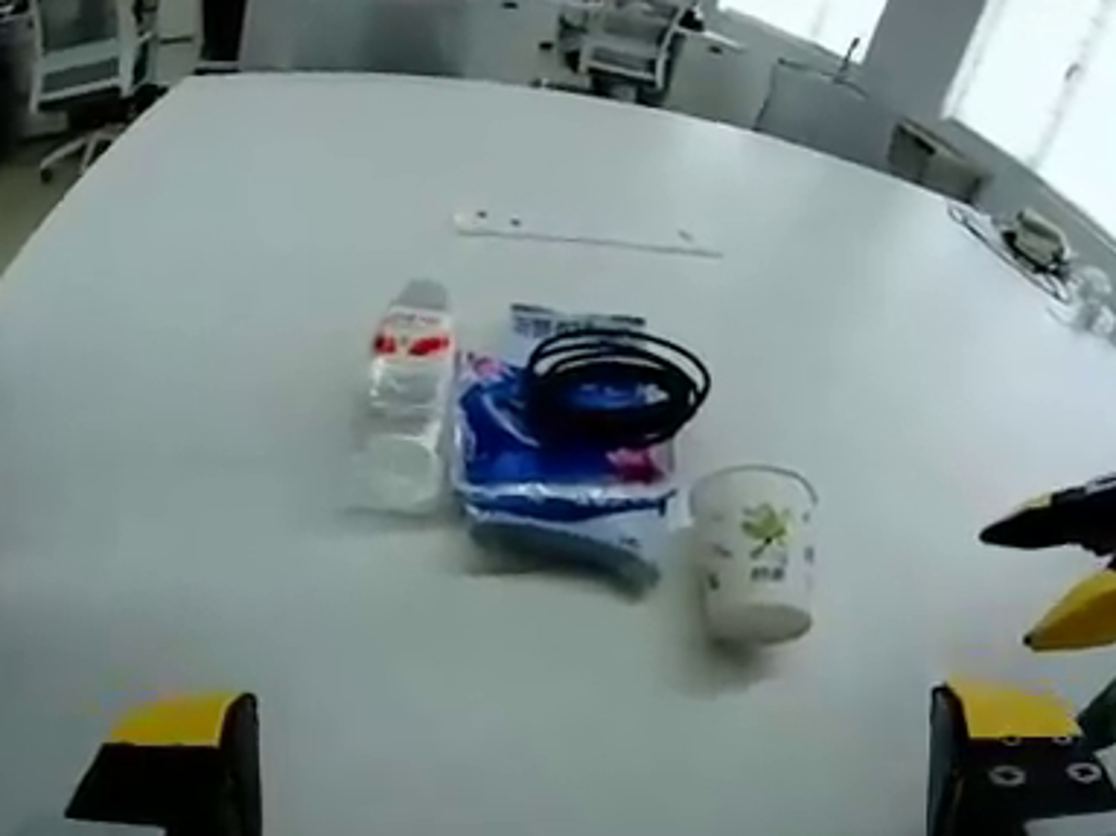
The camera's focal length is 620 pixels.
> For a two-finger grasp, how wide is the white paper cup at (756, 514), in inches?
2.4 in
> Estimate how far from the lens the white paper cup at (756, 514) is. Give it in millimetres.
302 mm
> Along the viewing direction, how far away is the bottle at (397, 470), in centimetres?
30.7 cm
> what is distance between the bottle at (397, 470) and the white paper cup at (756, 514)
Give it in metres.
0.184 m
